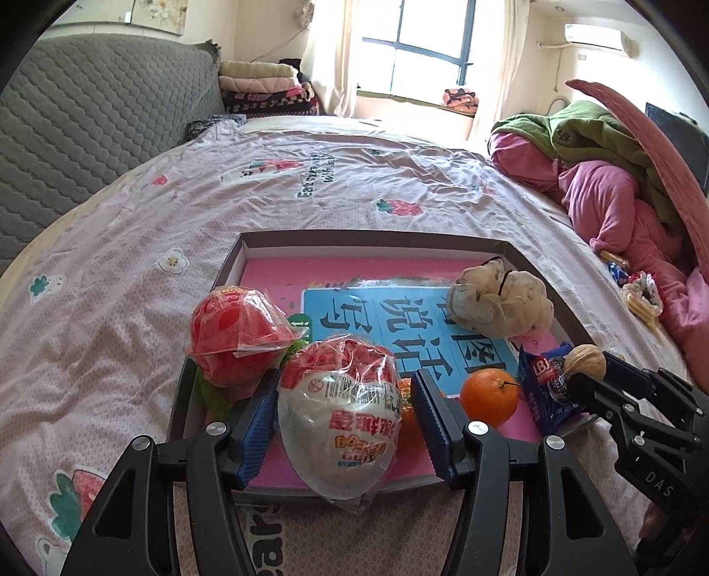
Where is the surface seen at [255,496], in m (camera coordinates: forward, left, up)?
(0.091, 0.040, -0.082)

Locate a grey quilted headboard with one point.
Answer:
[89,133]

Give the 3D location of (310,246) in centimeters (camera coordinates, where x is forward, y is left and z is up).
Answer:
(26.8, 4.0, 5.7)

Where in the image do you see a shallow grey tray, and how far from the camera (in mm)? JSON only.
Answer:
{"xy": [368, 237], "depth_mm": 273}

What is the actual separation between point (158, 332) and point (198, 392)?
89 mm

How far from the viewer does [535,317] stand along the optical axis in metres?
0.181

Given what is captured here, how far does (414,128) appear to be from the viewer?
7.720 feet

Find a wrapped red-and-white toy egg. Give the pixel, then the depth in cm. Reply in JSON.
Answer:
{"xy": [341, 421], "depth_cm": 8.4}

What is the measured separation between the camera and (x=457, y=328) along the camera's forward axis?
215mm

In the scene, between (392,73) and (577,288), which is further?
(392,73)

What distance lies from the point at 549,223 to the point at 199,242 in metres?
0.588

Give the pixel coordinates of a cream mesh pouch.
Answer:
(501, 306)

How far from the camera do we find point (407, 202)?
1.364 feet

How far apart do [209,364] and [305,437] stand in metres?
0.062

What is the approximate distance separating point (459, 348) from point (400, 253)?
4.94 inches

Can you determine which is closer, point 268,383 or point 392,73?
point 268,383

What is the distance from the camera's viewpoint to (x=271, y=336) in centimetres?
12.3

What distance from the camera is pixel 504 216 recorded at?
0.432 m

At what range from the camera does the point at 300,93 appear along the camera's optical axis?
1.365 m

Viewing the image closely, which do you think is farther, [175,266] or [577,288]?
[577,288]

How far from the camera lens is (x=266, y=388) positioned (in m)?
0.097
